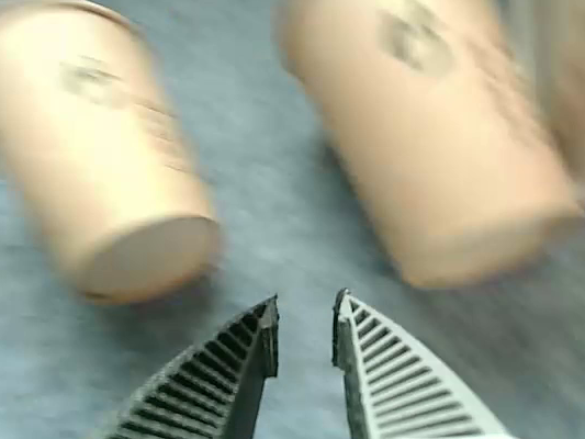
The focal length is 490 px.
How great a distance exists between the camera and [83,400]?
0.179 metres

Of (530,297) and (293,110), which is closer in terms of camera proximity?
(530,297)

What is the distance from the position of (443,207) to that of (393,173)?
0.063 feet

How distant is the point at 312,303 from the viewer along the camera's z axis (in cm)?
17.5

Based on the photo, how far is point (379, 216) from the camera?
0.523ft

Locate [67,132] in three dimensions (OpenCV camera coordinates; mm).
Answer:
(-65, -25, 147)

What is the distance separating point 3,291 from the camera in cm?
20.9

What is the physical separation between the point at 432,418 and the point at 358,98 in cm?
10.1

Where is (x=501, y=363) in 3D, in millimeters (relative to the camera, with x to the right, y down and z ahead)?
(65, 45, 152)

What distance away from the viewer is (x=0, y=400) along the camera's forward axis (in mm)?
187

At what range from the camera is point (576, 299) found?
0.155 meters

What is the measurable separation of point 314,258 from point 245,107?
0.259ft

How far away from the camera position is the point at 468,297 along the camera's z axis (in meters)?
0.163

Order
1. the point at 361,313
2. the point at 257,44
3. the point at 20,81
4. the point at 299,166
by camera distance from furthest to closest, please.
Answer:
the point at 257,44 > the point at 299,166 > the point at 20,81 > the point at 361,313

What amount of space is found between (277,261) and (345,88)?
6.7 cm

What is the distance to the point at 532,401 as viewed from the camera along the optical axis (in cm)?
14.6

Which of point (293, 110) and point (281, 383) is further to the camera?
point (293, 110)

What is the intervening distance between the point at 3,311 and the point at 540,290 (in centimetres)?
20.3

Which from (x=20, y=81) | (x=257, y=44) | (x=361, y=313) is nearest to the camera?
(x=361, y=313)

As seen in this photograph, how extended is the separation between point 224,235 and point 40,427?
95 mm

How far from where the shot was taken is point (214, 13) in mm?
248

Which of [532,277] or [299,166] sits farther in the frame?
[299,166]

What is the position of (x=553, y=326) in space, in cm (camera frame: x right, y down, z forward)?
(8.2, 3.4, 15.3)
